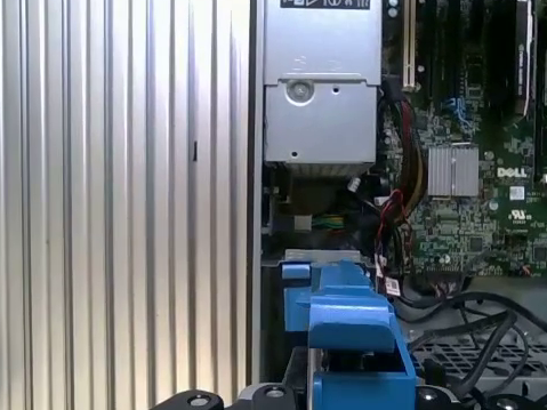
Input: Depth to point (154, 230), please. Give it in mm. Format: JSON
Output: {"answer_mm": 424}
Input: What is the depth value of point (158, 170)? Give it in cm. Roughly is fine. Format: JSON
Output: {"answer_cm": 42}
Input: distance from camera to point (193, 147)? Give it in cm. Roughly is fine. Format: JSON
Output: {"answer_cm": 42}
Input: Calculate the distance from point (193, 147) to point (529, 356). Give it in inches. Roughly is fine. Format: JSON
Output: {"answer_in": 13}
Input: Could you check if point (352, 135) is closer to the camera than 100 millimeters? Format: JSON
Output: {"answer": false}
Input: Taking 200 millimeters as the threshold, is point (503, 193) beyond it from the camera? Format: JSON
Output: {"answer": true}
